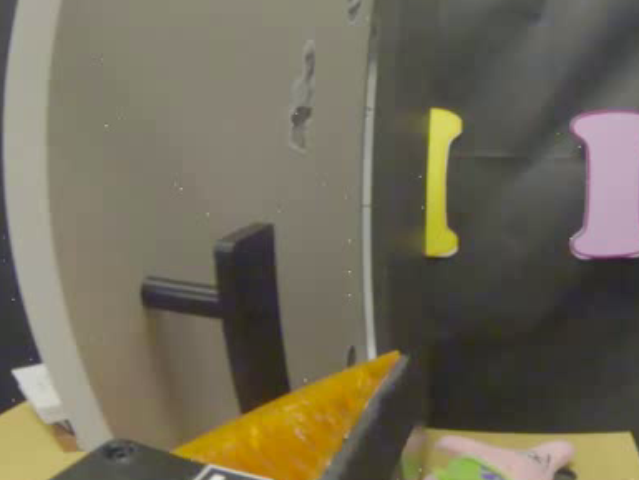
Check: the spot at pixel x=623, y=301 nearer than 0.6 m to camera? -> Nope.
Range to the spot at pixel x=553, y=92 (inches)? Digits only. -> 32.0
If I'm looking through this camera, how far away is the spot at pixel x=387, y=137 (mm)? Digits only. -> 451
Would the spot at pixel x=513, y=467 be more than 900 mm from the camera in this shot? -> Nope.
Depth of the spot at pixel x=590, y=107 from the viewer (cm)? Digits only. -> 80.1
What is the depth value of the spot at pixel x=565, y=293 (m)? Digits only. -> 0.894
